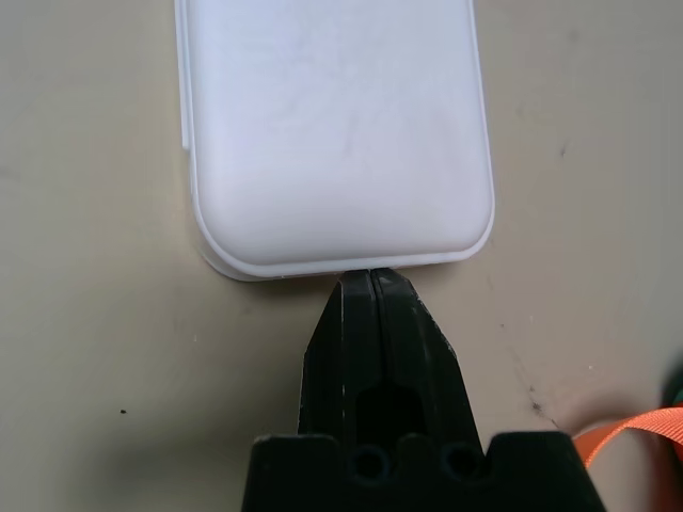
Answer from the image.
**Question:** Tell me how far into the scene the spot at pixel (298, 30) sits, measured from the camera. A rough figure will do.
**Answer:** around 0.11 m

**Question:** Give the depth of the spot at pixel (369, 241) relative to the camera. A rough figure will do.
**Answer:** around 0.11 m

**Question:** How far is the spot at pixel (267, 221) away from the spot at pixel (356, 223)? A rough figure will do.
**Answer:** around 0.02 m

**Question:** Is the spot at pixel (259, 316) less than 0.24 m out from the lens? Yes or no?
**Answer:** yes

